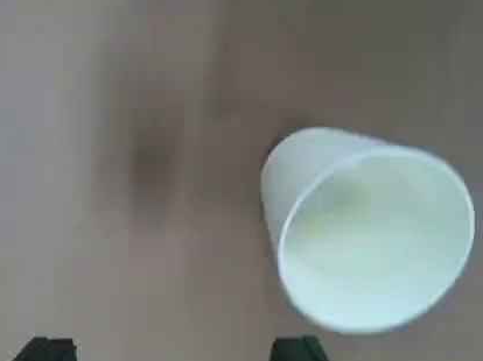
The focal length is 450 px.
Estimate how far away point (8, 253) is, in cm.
24.3
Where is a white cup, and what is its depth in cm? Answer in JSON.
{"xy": [368, 229], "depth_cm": 23.0}
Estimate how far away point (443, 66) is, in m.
0.23
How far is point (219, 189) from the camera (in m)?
0.24
